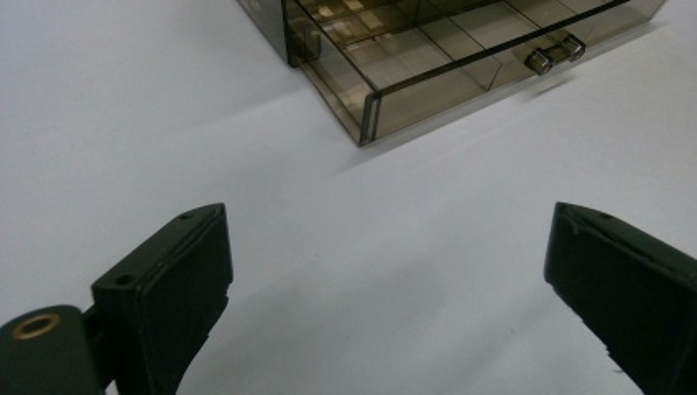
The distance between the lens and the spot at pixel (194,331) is 2.7 inches.
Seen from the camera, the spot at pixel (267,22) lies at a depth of 7.5 inches.
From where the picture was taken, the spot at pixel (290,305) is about 4.8 inches away.
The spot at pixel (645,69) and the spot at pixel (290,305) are 9.4 inches apart.
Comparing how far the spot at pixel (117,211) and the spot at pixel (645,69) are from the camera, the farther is the spot at pixel (645,69).
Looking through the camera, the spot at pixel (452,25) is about 8.6 inches away.
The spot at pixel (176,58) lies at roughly 7.6 inches from the camera.
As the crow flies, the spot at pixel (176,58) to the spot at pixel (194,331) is 6.8 inches.
